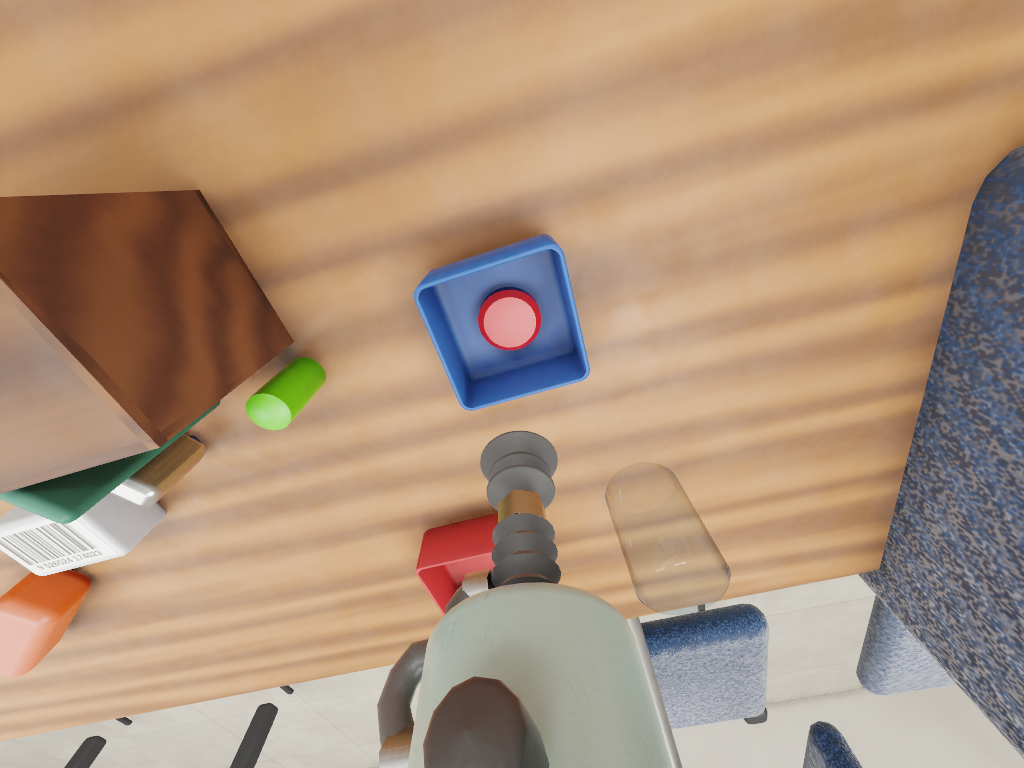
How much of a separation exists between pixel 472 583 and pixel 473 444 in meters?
0.24

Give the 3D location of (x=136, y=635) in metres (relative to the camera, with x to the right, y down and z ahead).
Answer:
(-0.444, 0.298, 0.449)

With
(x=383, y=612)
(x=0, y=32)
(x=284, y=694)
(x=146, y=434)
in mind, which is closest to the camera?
(x=146, y=434)

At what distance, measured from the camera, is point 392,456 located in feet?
1.09

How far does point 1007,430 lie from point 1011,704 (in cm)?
24.8

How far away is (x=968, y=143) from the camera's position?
22.9cm

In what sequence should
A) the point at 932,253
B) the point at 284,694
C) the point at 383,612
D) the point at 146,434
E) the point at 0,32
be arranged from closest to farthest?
the point at 146,434
the point at 0,32
the point at 932,253
the point at 383,612
the point at 284,694

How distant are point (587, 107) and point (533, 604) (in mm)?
251

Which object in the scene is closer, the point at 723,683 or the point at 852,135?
the point at 852,135

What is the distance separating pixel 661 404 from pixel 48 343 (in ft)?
1.13

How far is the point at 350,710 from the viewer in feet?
7.05

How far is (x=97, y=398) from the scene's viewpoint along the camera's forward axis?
0.514 ft

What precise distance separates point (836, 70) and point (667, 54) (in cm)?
9.6

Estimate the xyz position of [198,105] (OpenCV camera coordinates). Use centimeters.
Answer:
(-17.5, -15.5, 21.2)

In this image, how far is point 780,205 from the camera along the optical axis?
24.3cm

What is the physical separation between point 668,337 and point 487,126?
0.19 metres

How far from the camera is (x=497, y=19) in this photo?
0.648ft

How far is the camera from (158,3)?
19.2 cm

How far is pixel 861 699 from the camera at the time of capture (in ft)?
7.00

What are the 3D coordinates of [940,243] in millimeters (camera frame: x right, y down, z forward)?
(290, -95, 257)

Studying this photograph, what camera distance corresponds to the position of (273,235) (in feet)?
0.80

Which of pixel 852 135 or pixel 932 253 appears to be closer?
pixel 852 135

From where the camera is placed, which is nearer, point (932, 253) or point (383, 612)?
point (932, 253)
